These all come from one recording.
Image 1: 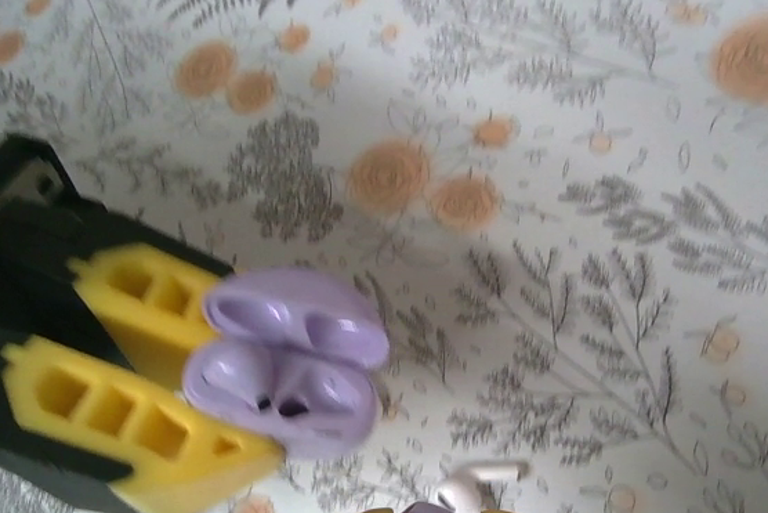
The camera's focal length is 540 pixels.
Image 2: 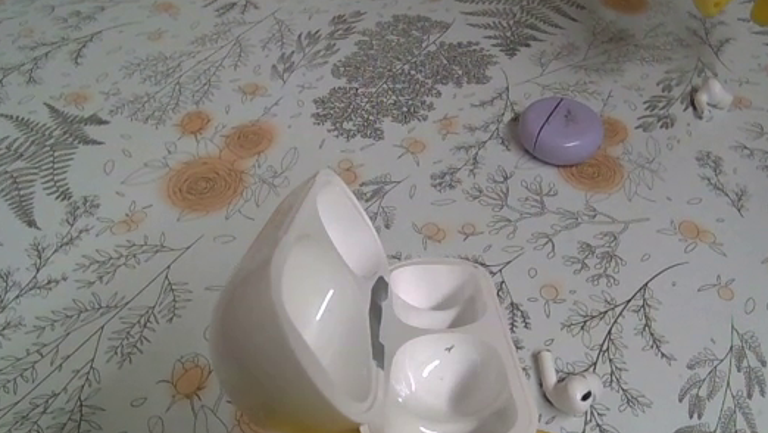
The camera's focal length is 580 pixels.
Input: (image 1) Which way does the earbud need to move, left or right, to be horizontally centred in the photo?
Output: right
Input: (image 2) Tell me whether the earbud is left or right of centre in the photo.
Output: right
